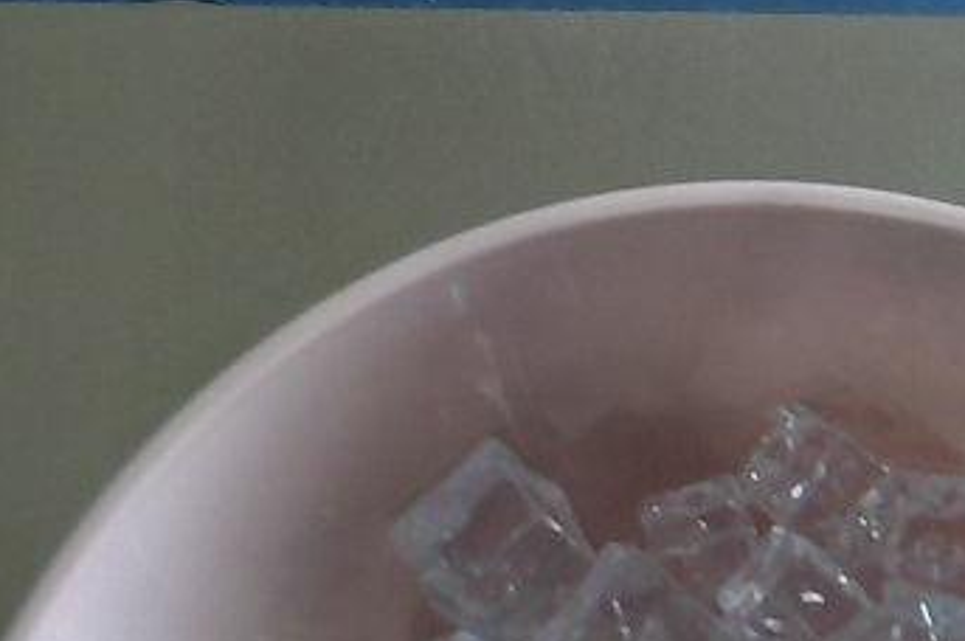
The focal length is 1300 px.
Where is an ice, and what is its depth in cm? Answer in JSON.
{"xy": [493, 544], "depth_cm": 21.5}
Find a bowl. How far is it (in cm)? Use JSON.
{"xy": [232, 600], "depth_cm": 19.2}
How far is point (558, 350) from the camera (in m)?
0.195
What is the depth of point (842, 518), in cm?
21.5
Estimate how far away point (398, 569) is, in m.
0.217
